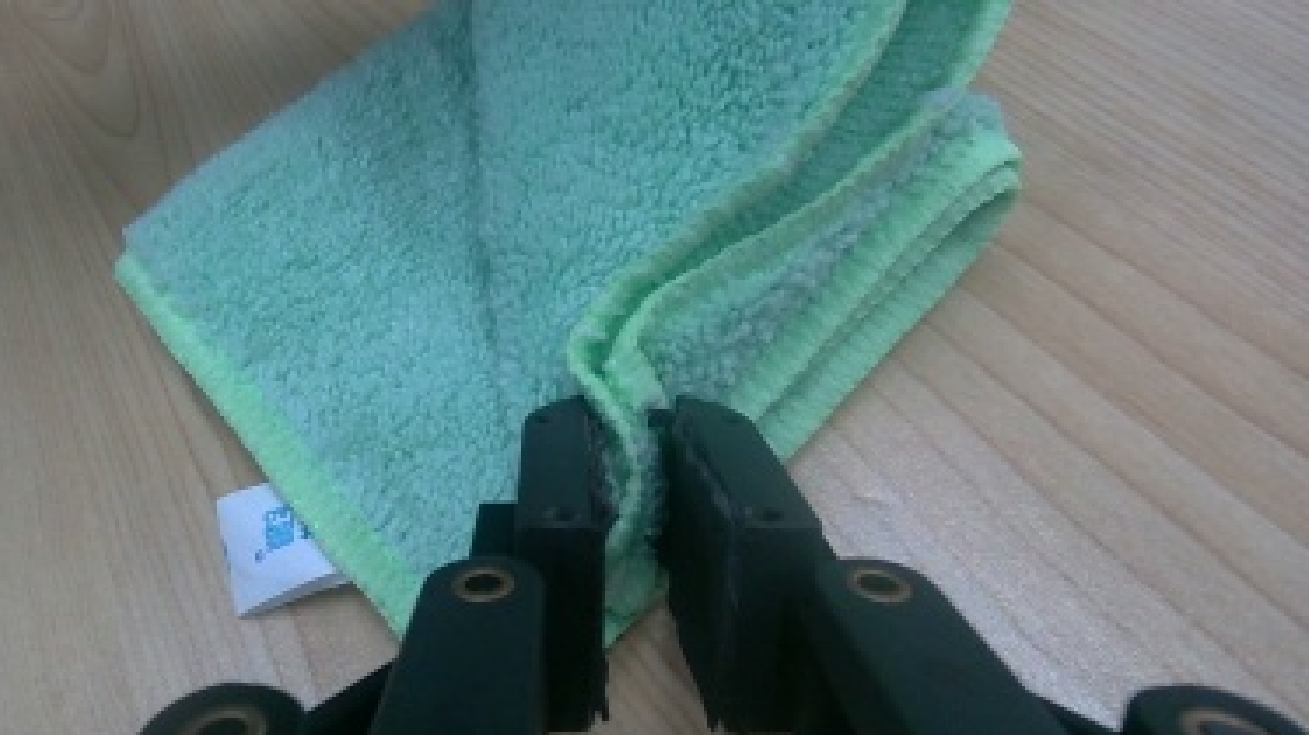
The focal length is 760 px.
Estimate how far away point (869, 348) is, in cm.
10.8
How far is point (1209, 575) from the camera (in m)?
0.10
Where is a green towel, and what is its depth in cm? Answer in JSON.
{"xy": [624, 201], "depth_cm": 10.9}
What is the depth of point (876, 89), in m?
0.10
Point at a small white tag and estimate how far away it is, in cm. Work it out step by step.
Pixel: (281, 568)
Edges: (254, 486), (292, 599)
Apparent span = √((292 − 254)² + (599 − 486)²) = 119 px
True span ≈ 2.0 cm
Depth = focal length × true span ÷ apparent span = 760 × 2.0 ÷ 119 = 12.8 cm
